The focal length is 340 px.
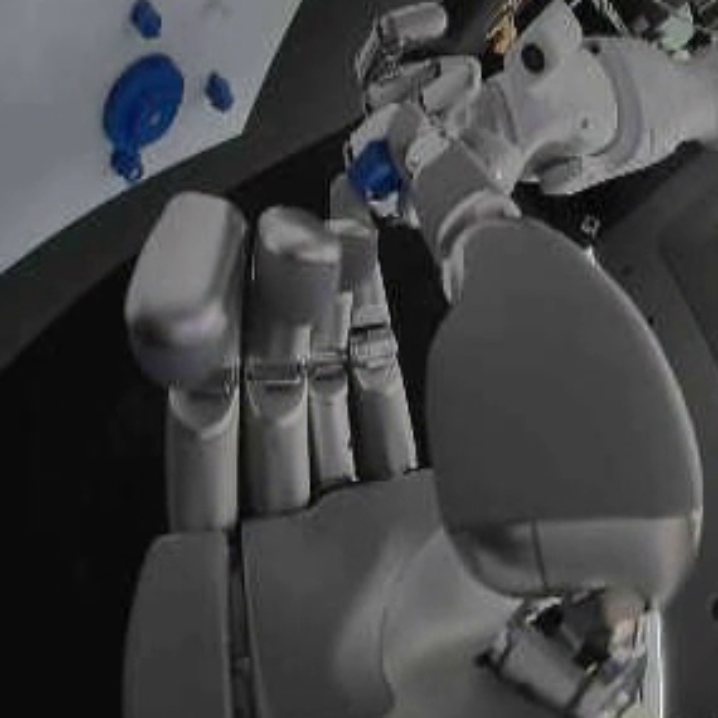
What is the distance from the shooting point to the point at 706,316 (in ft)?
4.164

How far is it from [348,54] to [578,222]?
2988 millimetres

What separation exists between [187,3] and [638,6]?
131.9cm

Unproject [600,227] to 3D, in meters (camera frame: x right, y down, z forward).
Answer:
(2.219, -0.905, 2.485)

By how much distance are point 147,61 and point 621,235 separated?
3214mm

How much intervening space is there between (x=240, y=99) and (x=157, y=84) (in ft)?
0.455

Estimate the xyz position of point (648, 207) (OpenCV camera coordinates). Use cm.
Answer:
(236.5, -91.2, 198.1)

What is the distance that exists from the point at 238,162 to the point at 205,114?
0.145m

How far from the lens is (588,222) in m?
2.485

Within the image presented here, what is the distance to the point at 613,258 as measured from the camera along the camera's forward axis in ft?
7.397

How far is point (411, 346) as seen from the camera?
0.946m

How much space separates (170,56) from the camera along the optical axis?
0.562ft

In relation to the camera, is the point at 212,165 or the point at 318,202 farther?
the point at 318,202

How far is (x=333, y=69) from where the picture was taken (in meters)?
0.402

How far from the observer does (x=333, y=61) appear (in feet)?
1.255

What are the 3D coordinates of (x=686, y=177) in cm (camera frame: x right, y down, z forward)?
(252.5, -102.7, 164.1)

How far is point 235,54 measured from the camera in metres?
0.223

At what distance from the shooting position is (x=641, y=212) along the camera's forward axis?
2.059 m

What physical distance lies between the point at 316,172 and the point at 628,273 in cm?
242.6
